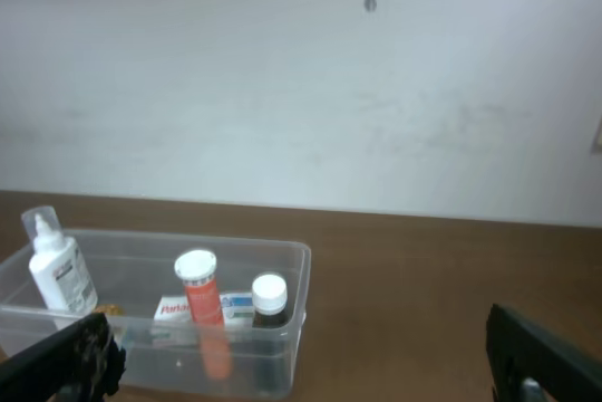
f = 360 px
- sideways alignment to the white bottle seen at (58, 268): Left: 10 in
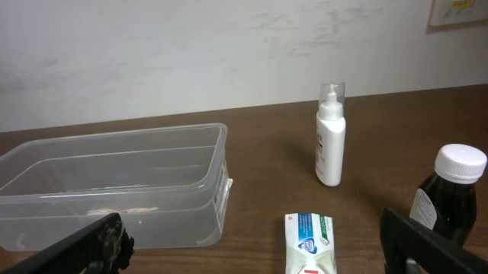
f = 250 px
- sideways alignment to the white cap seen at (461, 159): Right: 7 in
